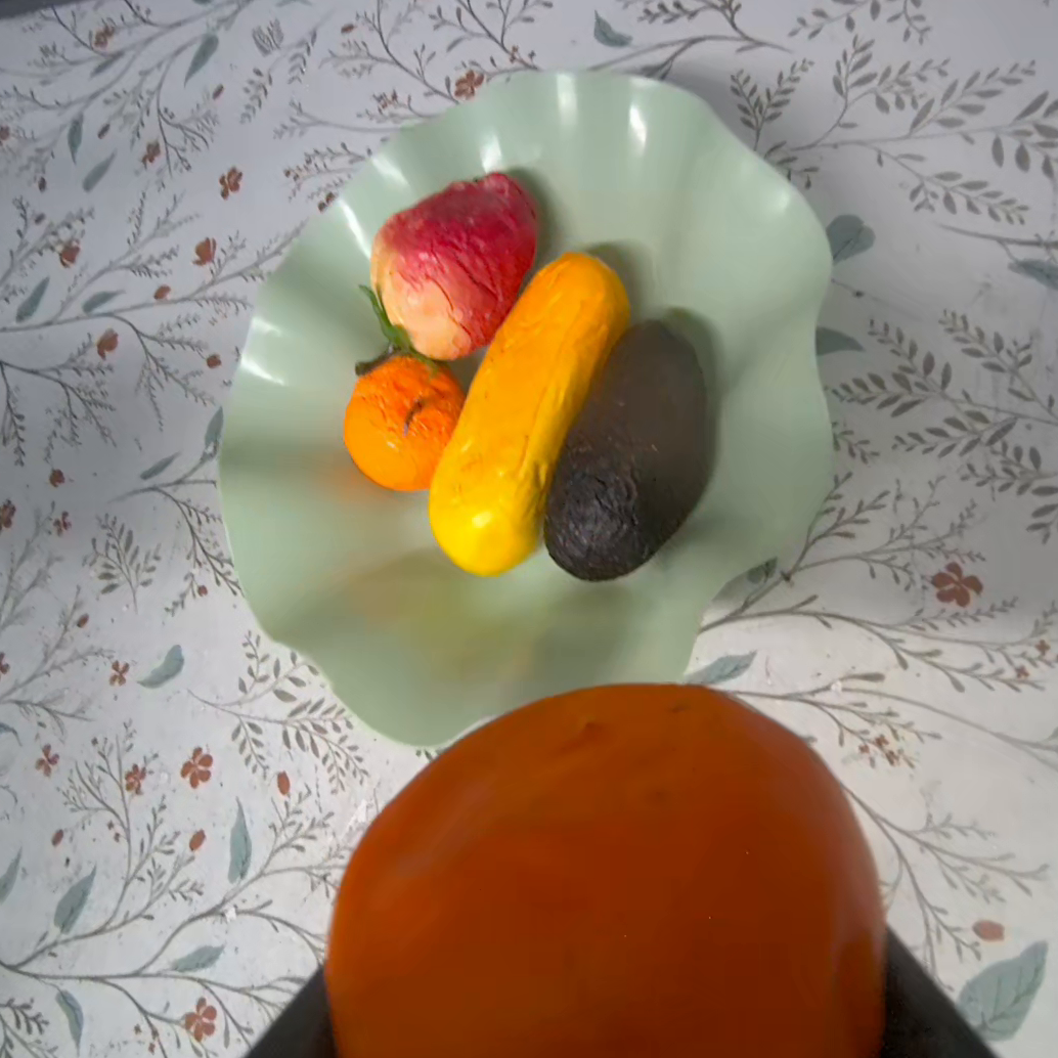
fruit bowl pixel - (360, 608)
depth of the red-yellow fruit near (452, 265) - 9.5 in
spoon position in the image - Not in the image
